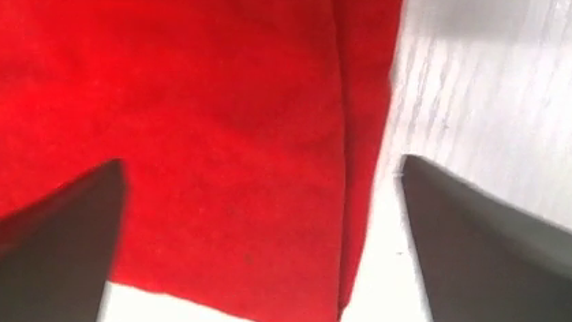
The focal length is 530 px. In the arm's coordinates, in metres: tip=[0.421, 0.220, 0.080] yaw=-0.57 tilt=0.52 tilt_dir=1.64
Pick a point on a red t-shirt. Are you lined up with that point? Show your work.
Red t-shirt: pixel (129, 115)
Where the gripper would land: (309, 95)
Offset right in the image ~ -0.080 m
Offset up in the image ~ -0.023 m
Image right, in the arm's axes = (cos(yaw), sin(yaw)) = (cos(-0.57), sin(-0.57)) = (0.842, -0.540)
Image up, in the arm's axes = (-sin(yaw), cos(yaw)) = (0.540, 0.842)
Move = offset right * image right + offset up * image up = -0.080 * (0.842, -0.540) + (-0.023) * (0.540, 0.842) = (-0.080, 0.024) m
Goal = tip + move = (0.421, 0.220) + (-0.080, 0.024) = (0.341, 0.244) m
Length of the move = sqrt((-0.080)**2 + 0.024**2) = 0.084 m
Lined up (within 0.02 m)? 0.084 >= 0.02, so no
